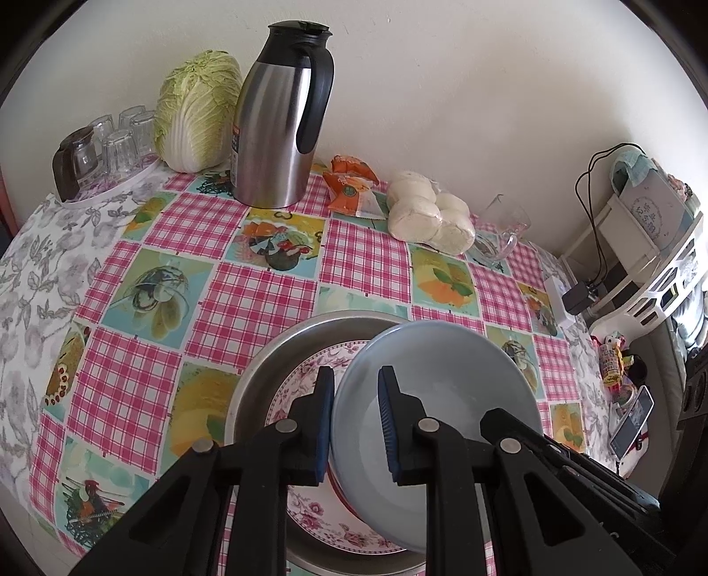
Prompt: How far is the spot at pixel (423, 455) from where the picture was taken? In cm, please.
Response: 6.9 cm

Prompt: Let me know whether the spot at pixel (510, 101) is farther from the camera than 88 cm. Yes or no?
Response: No

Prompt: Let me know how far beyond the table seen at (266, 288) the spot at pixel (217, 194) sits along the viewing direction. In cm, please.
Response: 6.6 cm

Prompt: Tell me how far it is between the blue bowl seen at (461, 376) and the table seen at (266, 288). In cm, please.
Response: 23.2 cm

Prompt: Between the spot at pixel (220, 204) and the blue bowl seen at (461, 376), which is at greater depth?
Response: The spot at pixel (220, 204)

